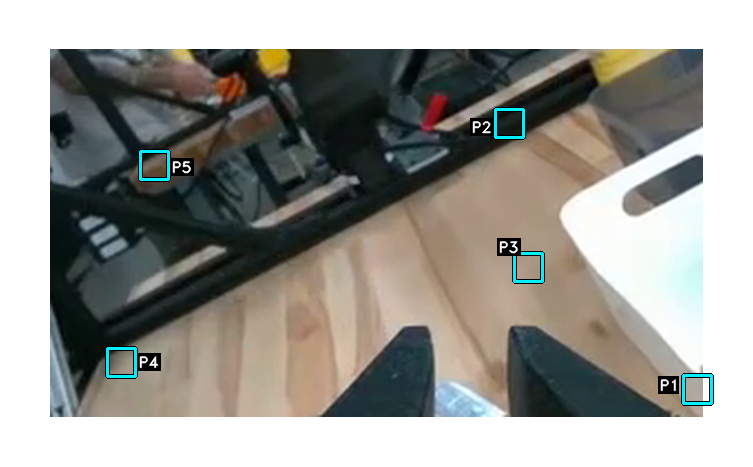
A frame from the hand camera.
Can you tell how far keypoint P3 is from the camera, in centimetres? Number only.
53.6

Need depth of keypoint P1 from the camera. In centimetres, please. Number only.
29.5

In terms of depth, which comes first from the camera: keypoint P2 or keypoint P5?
keypoint P2

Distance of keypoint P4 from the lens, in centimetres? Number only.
77.8

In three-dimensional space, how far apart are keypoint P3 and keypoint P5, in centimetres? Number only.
143.5

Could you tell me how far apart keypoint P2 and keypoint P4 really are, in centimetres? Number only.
48.7

